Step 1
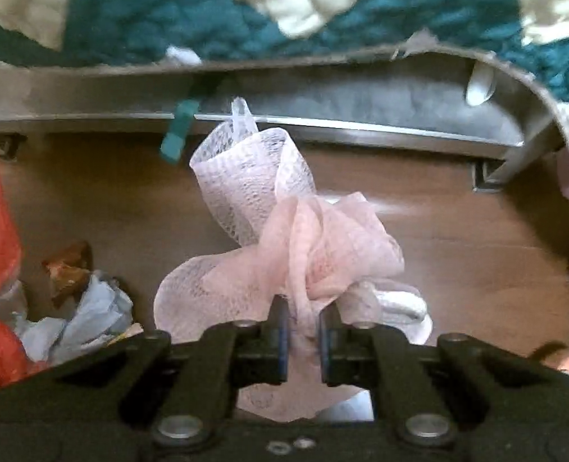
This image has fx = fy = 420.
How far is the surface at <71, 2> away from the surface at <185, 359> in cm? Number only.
16.7
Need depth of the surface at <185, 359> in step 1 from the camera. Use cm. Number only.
8.6
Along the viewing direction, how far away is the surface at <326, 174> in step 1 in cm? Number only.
40.2
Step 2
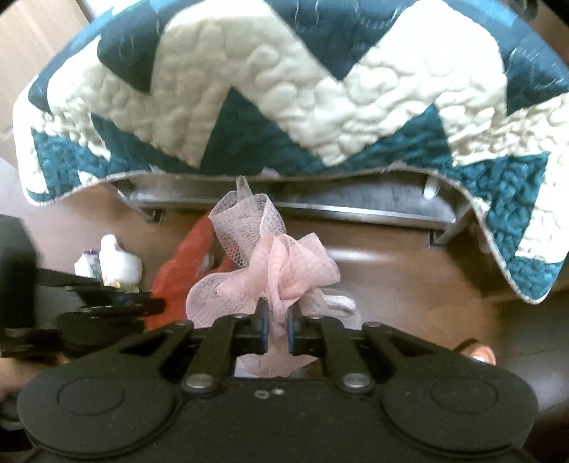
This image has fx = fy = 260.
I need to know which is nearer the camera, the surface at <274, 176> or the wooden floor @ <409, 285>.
surface at <274, 176>
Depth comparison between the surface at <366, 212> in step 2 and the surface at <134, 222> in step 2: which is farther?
surface at <134, 222> in step 2
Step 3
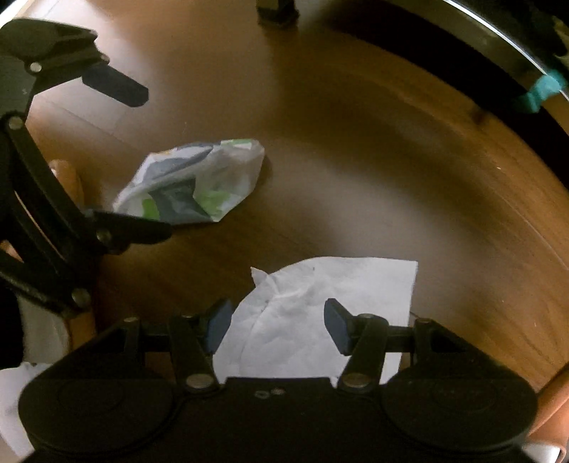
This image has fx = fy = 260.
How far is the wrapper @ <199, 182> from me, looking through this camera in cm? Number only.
18.8
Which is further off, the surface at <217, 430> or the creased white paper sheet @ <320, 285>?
creased white paper sheet @ <320, 285>
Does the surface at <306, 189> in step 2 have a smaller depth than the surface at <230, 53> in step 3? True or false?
False.
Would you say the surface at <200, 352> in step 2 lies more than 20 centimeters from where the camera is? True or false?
False.
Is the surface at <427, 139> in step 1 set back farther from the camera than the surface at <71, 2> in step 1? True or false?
True.
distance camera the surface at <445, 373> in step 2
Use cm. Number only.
5.2
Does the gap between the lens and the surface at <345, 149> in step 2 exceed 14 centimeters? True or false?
True.
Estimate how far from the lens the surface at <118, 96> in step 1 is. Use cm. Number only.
31.0
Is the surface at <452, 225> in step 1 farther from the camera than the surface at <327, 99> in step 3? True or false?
True.
